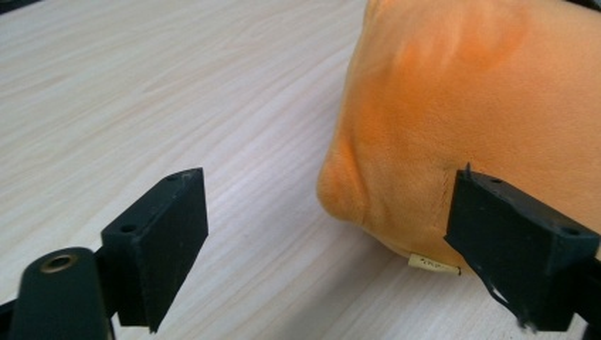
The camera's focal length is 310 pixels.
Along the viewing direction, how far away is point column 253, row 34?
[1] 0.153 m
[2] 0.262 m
[2]

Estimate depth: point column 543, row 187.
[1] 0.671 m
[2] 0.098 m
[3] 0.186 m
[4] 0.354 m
[2]

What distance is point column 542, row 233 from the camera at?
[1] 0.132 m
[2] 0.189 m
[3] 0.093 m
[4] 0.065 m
[4]

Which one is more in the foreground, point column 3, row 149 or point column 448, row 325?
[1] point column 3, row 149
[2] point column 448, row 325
[2]

